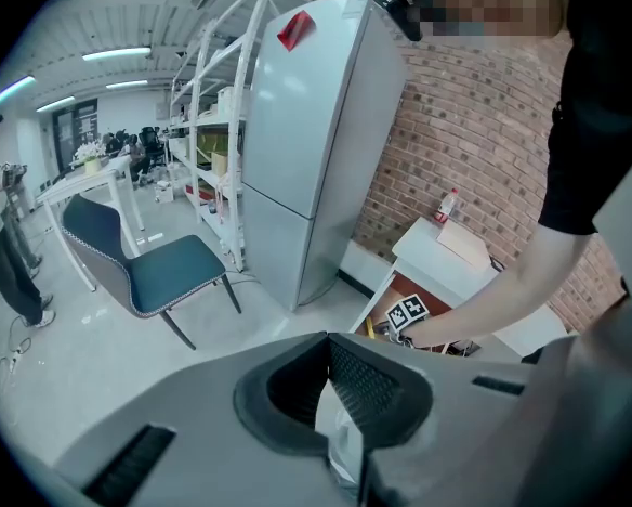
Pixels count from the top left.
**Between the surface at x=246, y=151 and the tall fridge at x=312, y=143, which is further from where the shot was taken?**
Probably the surface at x=246, y=151.

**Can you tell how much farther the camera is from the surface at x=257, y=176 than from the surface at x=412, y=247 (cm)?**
My estimate is 22 cm.

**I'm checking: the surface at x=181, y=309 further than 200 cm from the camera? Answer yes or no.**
no

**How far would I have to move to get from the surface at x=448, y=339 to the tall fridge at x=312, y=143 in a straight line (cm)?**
Looks like 68 cm.

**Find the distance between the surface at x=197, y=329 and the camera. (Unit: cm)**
That's 81 cm.

